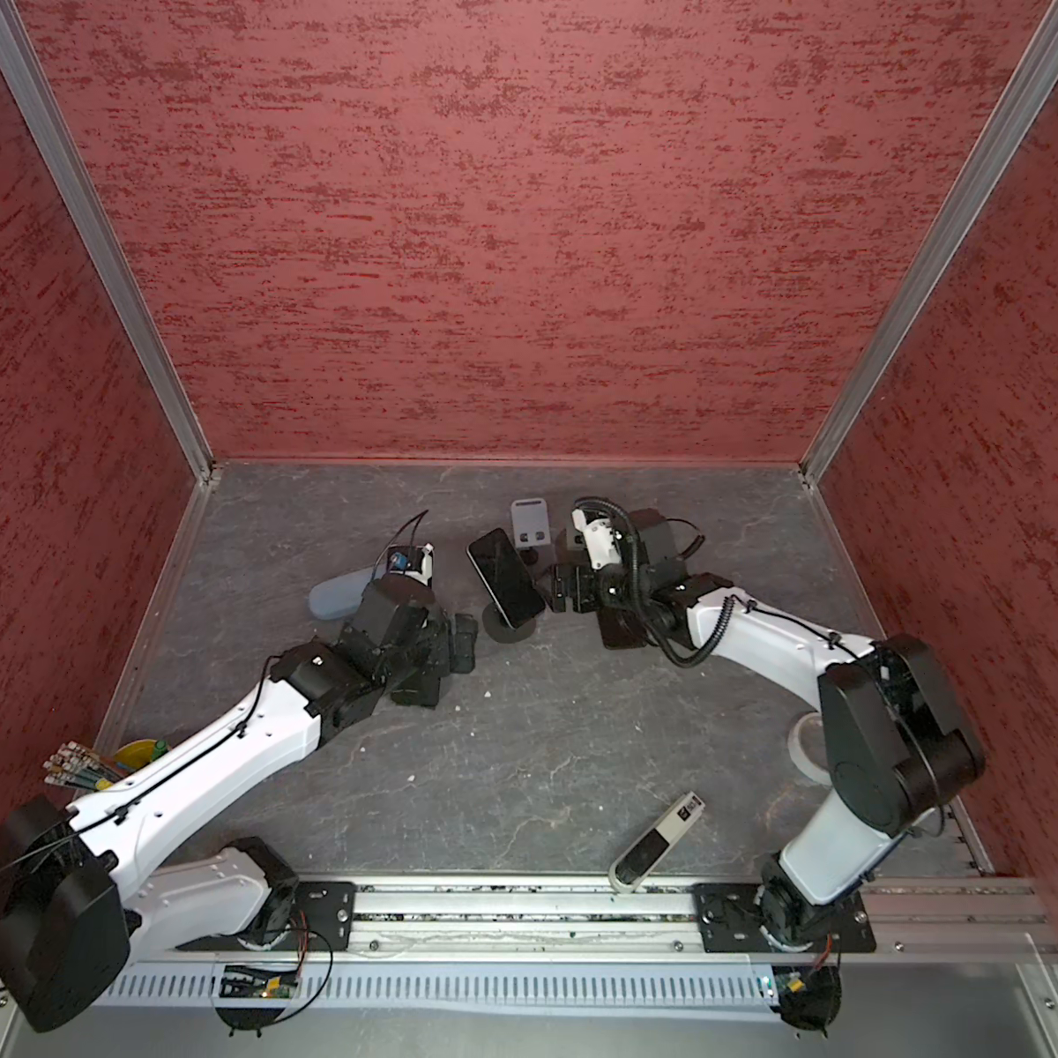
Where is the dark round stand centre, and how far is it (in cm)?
(498, 627), 98.0 cm
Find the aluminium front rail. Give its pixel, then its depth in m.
(235, 920), 0.614 m
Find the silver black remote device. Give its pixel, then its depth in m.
(631, 872), 0.741 m
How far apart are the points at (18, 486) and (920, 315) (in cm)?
128.4
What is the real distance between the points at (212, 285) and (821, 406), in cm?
105.9
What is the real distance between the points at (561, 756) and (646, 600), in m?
0.299
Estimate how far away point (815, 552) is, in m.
1.116
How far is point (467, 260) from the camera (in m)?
0.937
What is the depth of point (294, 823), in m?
0.830
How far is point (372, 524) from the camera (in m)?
1.152
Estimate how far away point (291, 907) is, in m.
0.686
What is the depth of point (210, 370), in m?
1.101
